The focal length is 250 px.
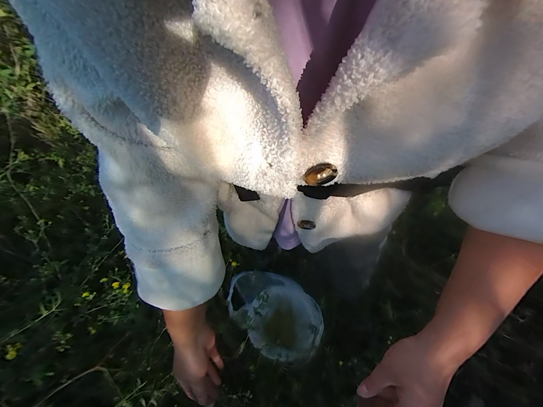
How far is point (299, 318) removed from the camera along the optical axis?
866 millimetres

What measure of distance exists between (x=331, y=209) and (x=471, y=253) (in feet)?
0.503

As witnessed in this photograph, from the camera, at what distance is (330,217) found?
1.100 ft

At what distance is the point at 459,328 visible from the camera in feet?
0.817

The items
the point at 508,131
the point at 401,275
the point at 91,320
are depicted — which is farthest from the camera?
the point at 401,275

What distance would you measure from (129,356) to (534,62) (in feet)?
2.143

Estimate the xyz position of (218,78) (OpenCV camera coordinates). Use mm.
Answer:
(-37, -87, 177)

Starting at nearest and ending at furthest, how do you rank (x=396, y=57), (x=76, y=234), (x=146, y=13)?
(x=396, y=57) → (x=146, y=13) → (x=76, y=234)

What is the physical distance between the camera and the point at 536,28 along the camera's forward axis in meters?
0.130

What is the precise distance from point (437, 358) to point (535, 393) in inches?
40.67

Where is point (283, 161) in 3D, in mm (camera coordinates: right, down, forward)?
(8, -28, 172)

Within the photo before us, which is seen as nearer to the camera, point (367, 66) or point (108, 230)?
point (367, 66)

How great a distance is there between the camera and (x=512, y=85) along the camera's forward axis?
143 millimetres

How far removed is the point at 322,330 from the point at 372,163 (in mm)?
771

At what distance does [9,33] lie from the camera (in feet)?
3.932

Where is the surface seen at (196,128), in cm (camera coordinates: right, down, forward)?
(-5.6, -5.6, 18.9)

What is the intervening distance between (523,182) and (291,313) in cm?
77.8

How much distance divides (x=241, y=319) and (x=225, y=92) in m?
0.829

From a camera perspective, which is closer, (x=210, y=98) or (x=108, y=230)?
(x=210, y=98)

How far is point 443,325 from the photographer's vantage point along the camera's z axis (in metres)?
0.260

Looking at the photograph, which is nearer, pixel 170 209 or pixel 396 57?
pixel 396 57

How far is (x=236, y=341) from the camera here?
821 mm

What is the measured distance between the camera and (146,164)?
212 mm
